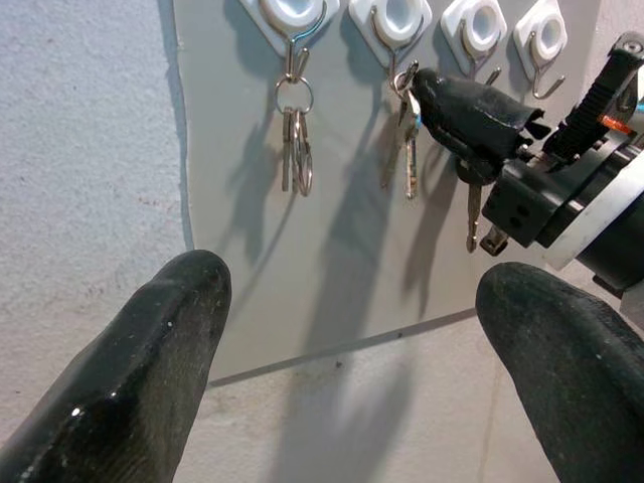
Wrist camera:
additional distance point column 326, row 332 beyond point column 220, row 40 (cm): 7
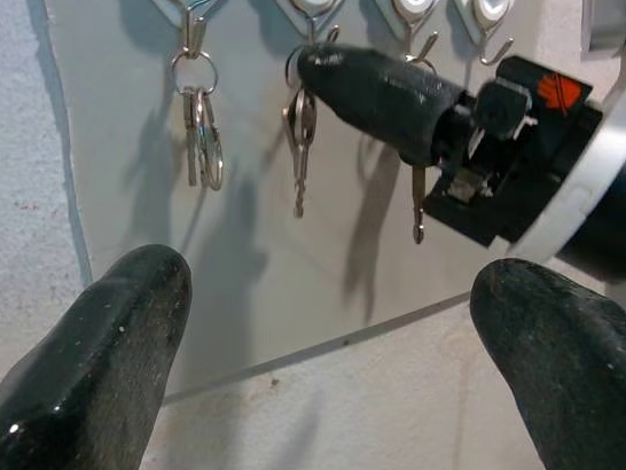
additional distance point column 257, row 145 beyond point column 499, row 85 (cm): 9
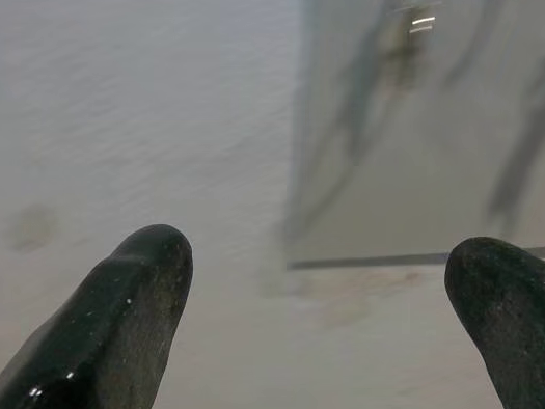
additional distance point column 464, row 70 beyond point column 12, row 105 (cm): 3
